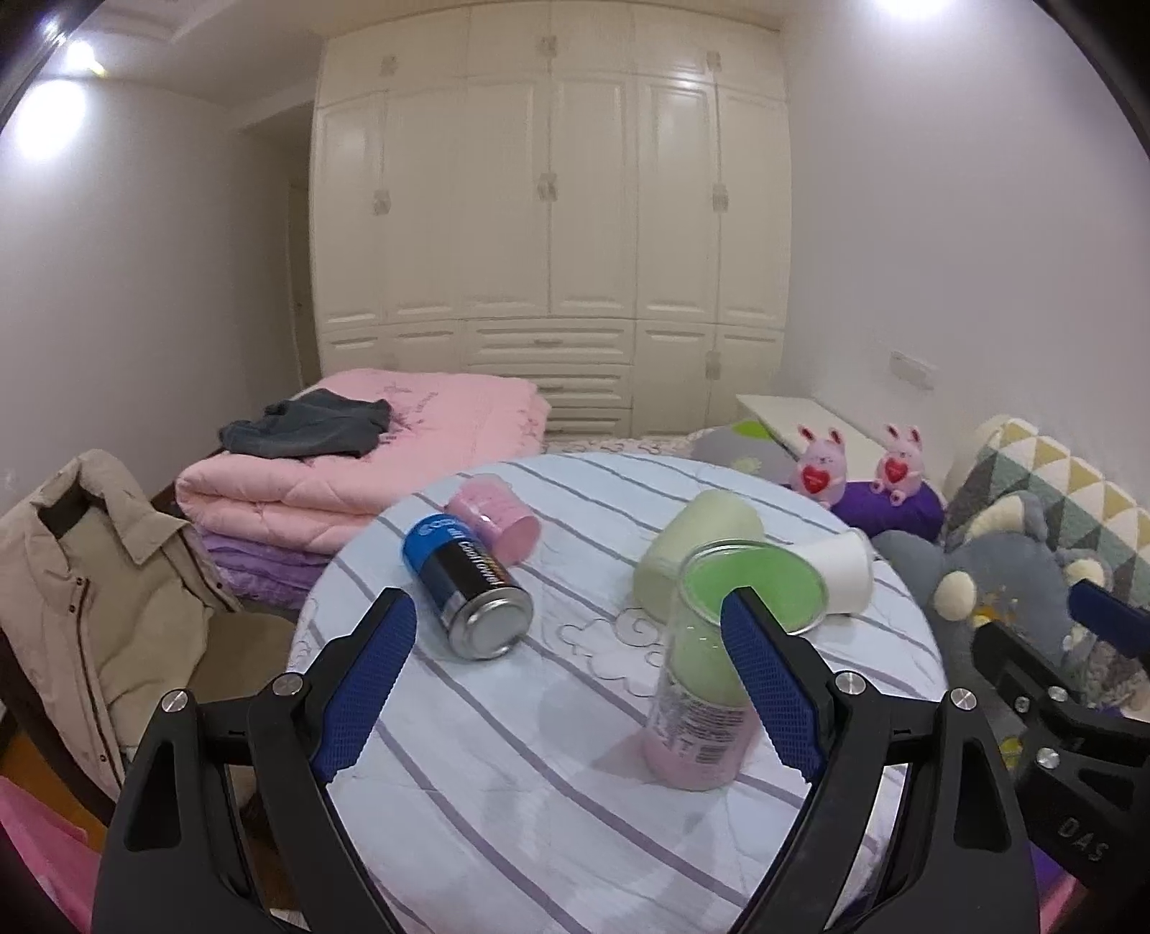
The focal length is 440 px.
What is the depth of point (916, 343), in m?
1.032
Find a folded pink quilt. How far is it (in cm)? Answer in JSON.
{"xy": [348, 481], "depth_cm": 87.0}
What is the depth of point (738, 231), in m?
1.749
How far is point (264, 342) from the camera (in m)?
2.709
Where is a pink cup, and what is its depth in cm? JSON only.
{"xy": [497, 511], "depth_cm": 37.6}
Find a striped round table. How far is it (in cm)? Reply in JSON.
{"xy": [547, 777], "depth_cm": 20.4}
